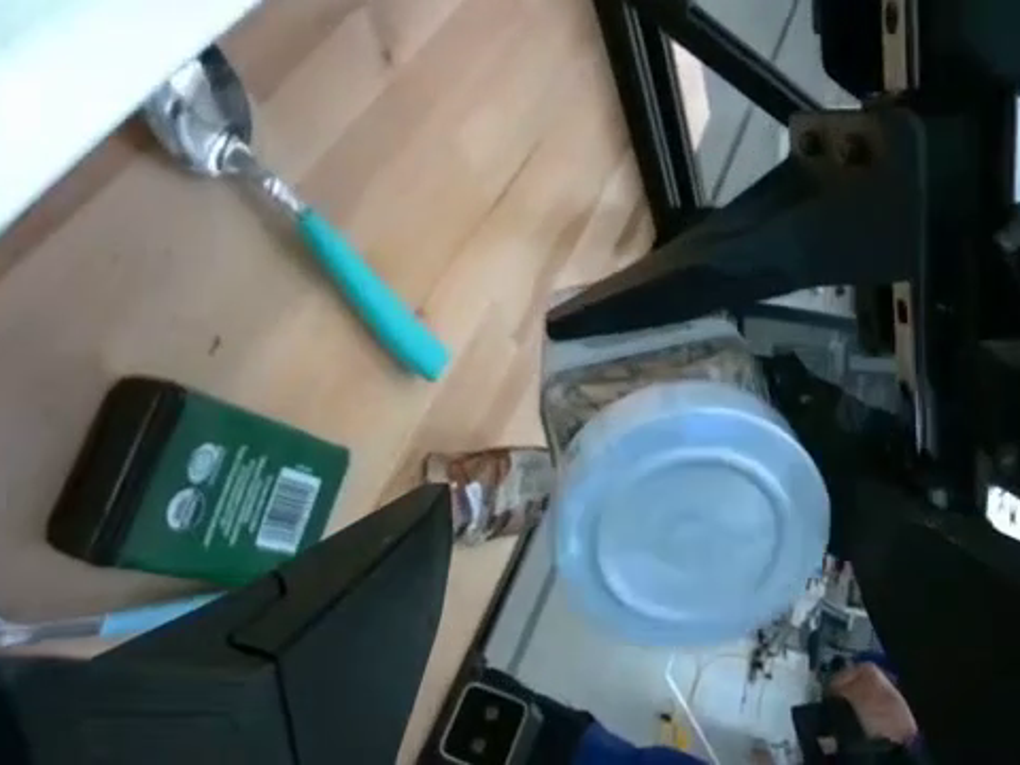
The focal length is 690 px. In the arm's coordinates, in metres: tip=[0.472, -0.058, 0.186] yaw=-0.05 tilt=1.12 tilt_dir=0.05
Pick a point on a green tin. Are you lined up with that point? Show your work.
Green tin: pixel (196, 483)
Spot straight below the gripper: (654, 508)
Gap right in the image ≈ 0.033 m (as if seen from straight overhead; perspective puts the point's pixel left of the landing spot)
Gap up in the image ≈ -0.038 m (as if seen from straight overhead; perspective puts the point's pixel above the landing spot)
Image right, in the arm's axes = (cos(yaw), sin(yaw)) = (cos(-0.05), sin(-0.05)) = (0.999, -0.050)
Image up, in the arm's axes = (-sin(yaw), cos(yaw)) = (0.050, 0.999)
Move = gap right × image right + gap up × image up = 0.033 × (0.999, -0.050) + (-0.038) × (0.050, 0.999) = (0.031, -0.040) m
New position = tip + move = (0.472, -0.058) + (0.031, -0.040) = (0.503, -0.098) m
Length of the move = √(0.031² + (-0.040)²) = 0.051 m
Lined up (within 0.02 m)? 0.051 ≥ 0.02, so no
